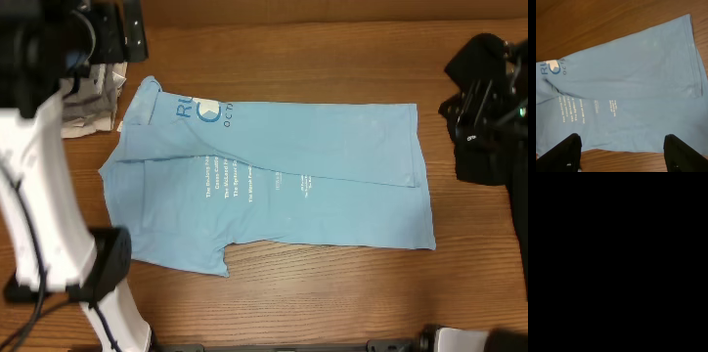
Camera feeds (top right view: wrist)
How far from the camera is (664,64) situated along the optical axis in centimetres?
39.9

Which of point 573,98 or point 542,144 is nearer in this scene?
point 573,98

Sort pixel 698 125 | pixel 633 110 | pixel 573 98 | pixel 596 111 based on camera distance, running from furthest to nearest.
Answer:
pixel 573 98
pixel 596 111
pixel 633 110
pixel 698 125

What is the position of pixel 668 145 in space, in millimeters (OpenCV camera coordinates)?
(27, 34, 90)

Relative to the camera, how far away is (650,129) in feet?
1.359

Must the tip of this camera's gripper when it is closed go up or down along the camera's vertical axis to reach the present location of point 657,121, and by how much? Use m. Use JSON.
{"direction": "down", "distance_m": 0.058}

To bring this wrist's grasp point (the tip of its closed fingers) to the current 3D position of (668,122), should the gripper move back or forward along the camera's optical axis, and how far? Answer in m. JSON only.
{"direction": "forward", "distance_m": 0.299}

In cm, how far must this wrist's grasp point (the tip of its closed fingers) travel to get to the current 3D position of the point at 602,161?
44.1

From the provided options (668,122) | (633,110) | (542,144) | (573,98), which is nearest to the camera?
(668,122)

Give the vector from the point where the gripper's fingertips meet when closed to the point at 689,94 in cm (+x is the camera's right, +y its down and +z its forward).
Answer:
(16.2, -1.4, 27.8)

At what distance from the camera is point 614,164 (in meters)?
0.464

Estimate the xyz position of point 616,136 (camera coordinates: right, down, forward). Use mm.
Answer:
(-16, 149, 459)

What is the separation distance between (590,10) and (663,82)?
33.6 cm

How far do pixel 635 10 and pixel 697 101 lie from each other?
29.4 cm

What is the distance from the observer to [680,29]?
382mm

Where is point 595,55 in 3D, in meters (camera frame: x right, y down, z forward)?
(-0.083, -0.098, 0.495)

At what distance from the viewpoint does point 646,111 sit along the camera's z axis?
1.376ft

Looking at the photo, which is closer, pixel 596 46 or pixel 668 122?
pixel 668 122

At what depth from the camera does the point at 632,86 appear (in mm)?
439

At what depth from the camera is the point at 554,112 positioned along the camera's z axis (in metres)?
0.576

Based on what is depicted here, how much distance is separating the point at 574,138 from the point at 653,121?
0.350m

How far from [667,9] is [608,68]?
228 mm

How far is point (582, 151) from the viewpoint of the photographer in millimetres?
513

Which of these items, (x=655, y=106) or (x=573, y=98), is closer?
(x=655, y=106)

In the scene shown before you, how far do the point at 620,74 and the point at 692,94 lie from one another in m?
0.201

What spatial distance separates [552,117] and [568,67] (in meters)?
0.200

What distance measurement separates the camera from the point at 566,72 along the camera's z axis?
1.808 ft
